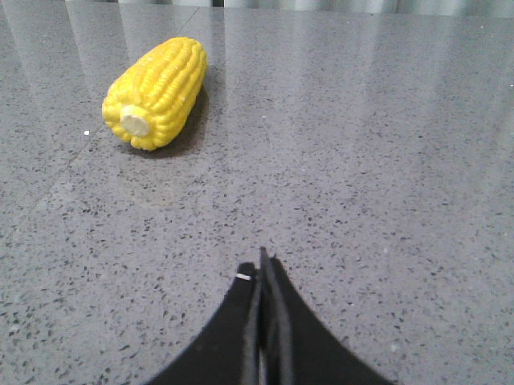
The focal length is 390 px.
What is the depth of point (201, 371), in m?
0.064
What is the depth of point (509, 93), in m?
0.371
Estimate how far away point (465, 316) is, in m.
0.166
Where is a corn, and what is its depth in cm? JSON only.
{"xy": [147, 106], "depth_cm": 24.2}
